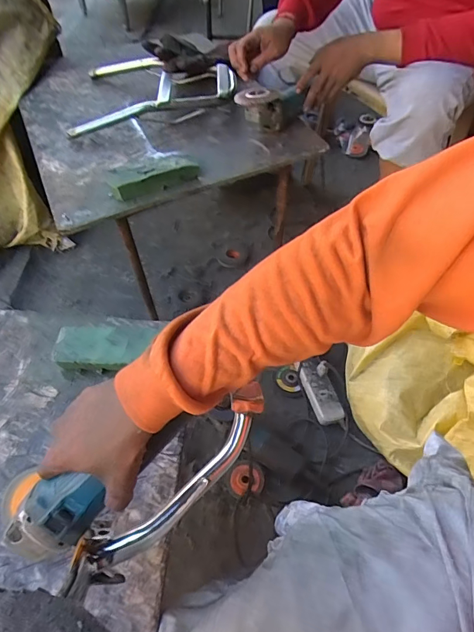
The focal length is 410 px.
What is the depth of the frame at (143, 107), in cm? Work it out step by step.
Opposite edges: (67, 129), (236, 90)
Actual size: about 40.2 cm
Apparent size = sqrt((236 - 67)^2 + (129 - 90)^2) = 173 px
Distance = focal length * actual size / apparent size = 410 * 40.2 / 173 = 95.3 cm
